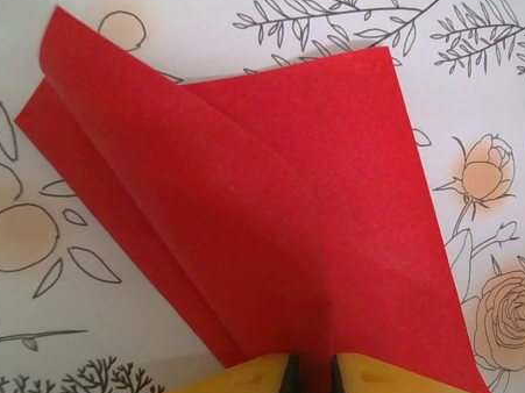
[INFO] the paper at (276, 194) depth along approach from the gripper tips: 1.1 centimetres
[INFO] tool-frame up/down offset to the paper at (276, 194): up: 3.5 centimetres
